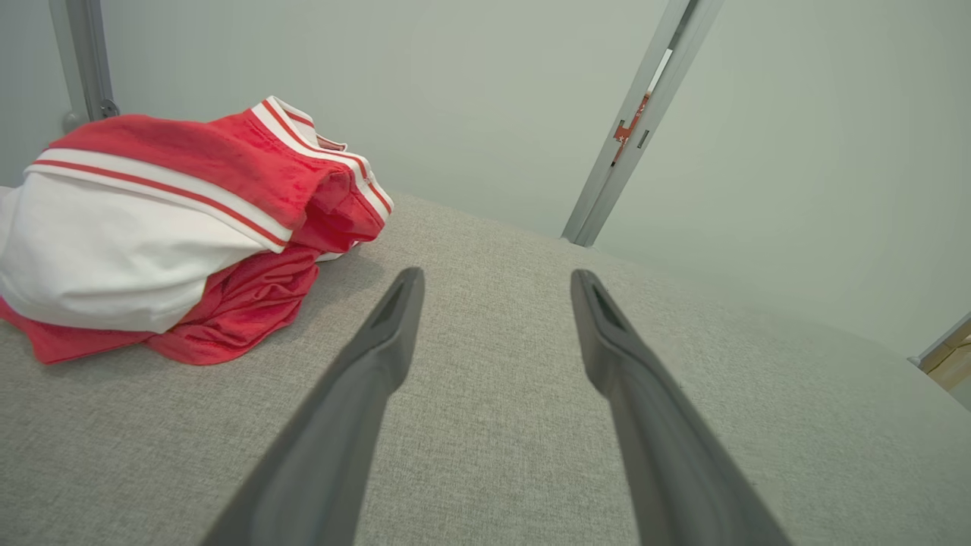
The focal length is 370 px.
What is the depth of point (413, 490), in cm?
18.6
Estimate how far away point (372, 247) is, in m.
0.336
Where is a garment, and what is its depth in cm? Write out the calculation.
Position in the image: (175, 227)
Endpoints: (179, 121), (209, 364)
Size in pixels = √((209 − 179)² + (364 − 121)²) = 245 px
Actual size ≈ 13.1 cm
Depth = focal length × actual size ÷ size in pixels = 370 × 13.1 ÷ 245 = 19.8 cm
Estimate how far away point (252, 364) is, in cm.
21.4
